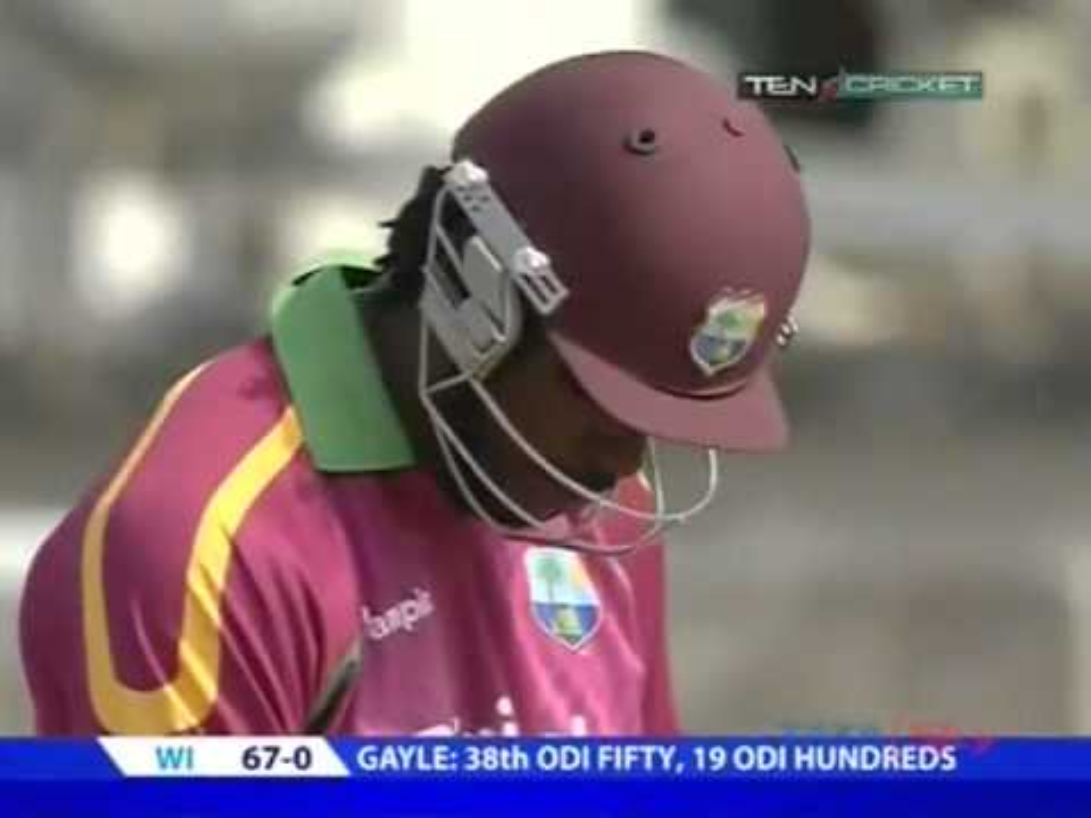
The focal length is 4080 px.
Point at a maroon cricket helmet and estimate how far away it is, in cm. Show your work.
Pixel: (653, 239)
Edges: (571, 62), (758, 448)
Size in the image = √((758 - 571)² + (448 - 62)²) = 429 px
Real size ≈ 27.4 cm
Depth = focal length × real size / size in the image = 4080 × 27.4 / 429 = 260.6 cm
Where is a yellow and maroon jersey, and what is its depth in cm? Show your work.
Pixel: (321, 571)
Edges: (62, 526), (662, 639)
Size in the image = √((662 - 62)² + (639 - 526)²) = 611 px
Real size ≈ 39.9 cm
Depth = focal length × real size / size in the image = 4080 × 39.9 / 611 = 266.4 cm
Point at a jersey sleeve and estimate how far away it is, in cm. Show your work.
Pixel: (180, 580)
Edges: (121, 730), (248, 371)
Size in the image = √((248 - 121)² + (730 - 371)²) = 381 px
Real size ≈ 24.4 cm
Depth = focal length × real size / size in the image = 4080 × 24.4 / 381 = 261.3 cm
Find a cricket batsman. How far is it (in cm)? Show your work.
Pixel: (451, 441)
Edges: (42, 728), (785, 155)
Size in the image = √((785 - 42)² + (728 - 155)²) = 938 px
Real size ≈ 60.9 cm
Depth = focal length × real size / size in the image = 4080 × 60.9 / 938 = 264.9 cm
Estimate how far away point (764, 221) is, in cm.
258.8
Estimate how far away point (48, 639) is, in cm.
265.2
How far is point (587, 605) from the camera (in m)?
2.83
